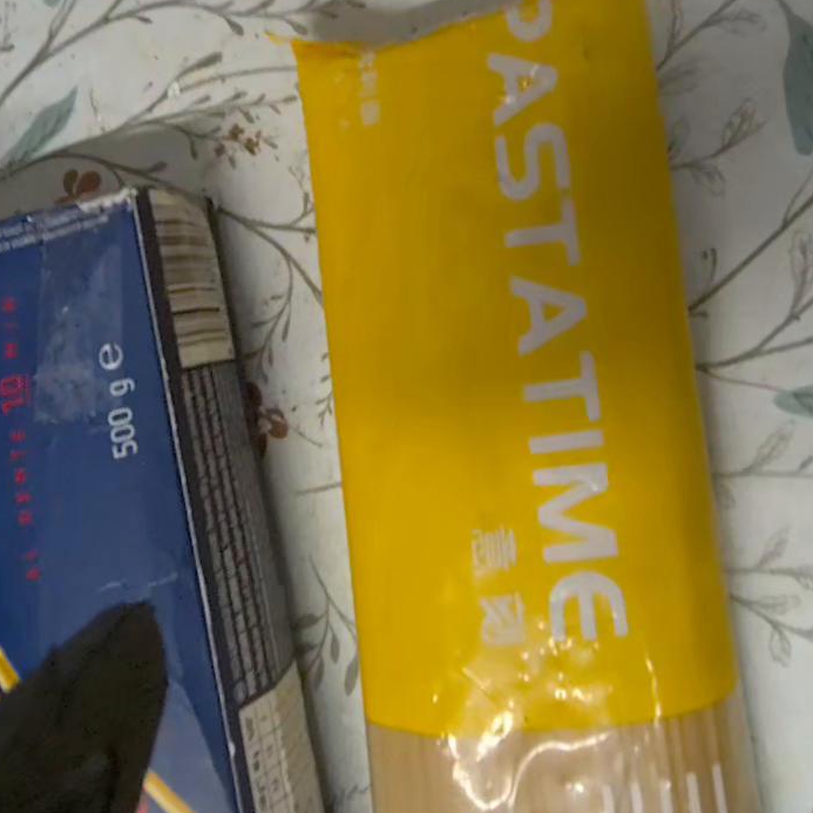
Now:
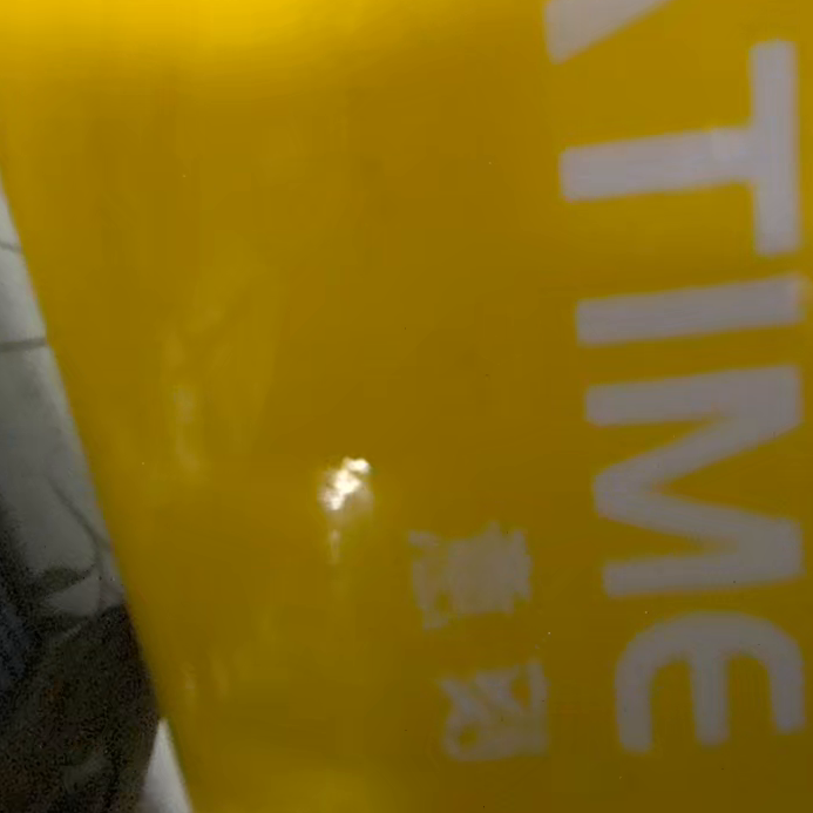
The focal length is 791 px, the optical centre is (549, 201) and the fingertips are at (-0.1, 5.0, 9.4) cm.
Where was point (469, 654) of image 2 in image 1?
[492, 588]
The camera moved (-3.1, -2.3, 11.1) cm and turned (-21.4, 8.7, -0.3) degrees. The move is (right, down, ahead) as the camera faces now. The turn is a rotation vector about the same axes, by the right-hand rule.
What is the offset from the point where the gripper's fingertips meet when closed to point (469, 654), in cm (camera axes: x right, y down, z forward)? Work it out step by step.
Same point in image 1: (492, 588)
Lens distortion: small
Without the rotation = (492, 588) rotated by (21.4, -8.7, 0.3) degrees = (379, 269)
Parallax in y = 269 - 654 = -385 px
Pixels from centre = 269 - 201 = 68 px
Depth = (focal length * move down - pixels from centre * move ahead) / parallax = (791 * (-2.3) - 68 * 11.1) / (-385) = (-1819.3 - 754.8) / (-385) = -2574.1 / (-385) = 6.7 cm
Right of the camera ≈ -0.7 cm
Down from the camera ≈ 3.6 cm
From the fingertips = (right, down, depth) - fingertips = (-0.7, 3.6, 6.7) - (-0.1, 5.0, 9.4) = (-0.6, -1.4, -2.7) cm
Would closing now pinch that exact spot? no
